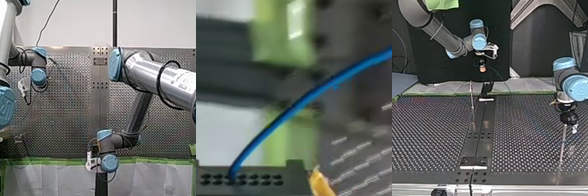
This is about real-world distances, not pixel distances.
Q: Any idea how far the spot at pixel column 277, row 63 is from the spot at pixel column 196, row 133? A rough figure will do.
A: About 12 centimetres
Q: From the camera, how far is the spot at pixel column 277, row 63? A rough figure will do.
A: About 34 centimetres
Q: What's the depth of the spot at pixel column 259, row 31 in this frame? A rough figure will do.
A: About 34 centimetres
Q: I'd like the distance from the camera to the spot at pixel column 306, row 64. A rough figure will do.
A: About 34 centimetres
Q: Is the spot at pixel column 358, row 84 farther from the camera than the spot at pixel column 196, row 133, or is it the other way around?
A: The spot at pixel column 196, row 133
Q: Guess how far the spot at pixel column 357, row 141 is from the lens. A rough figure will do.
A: About 34 centimetres
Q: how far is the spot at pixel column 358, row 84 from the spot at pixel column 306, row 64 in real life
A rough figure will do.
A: About 5 centimetres
